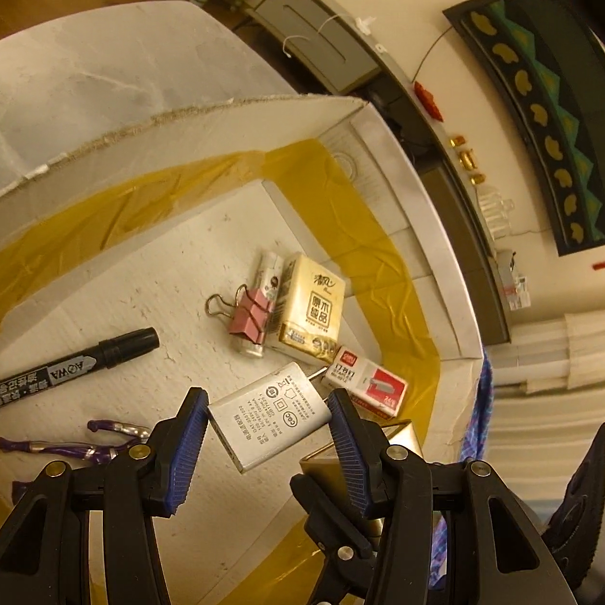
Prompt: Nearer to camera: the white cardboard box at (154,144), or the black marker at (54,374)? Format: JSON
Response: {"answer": "white cardboard box"}

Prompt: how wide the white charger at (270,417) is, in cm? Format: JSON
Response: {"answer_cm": 3}

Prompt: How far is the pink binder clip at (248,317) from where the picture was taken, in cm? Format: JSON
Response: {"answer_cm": 19}

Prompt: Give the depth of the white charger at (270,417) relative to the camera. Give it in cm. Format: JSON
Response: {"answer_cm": 11}

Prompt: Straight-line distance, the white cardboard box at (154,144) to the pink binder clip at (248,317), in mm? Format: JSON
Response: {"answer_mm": 131}

